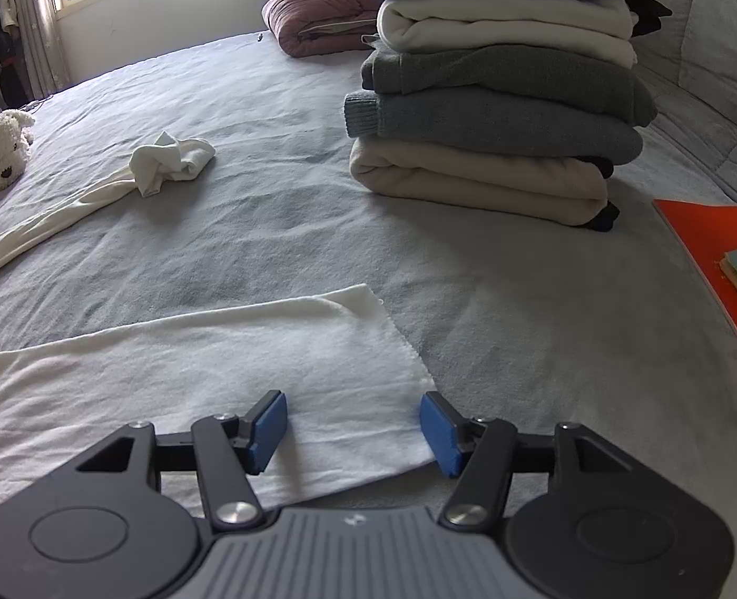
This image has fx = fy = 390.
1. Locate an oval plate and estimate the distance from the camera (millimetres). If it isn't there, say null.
null
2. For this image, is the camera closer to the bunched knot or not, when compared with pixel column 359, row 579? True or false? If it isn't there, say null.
false
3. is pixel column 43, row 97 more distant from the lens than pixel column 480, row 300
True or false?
true
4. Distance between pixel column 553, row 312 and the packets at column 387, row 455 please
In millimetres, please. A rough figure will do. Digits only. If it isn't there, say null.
null
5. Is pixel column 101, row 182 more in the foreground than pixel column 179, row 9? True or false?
true
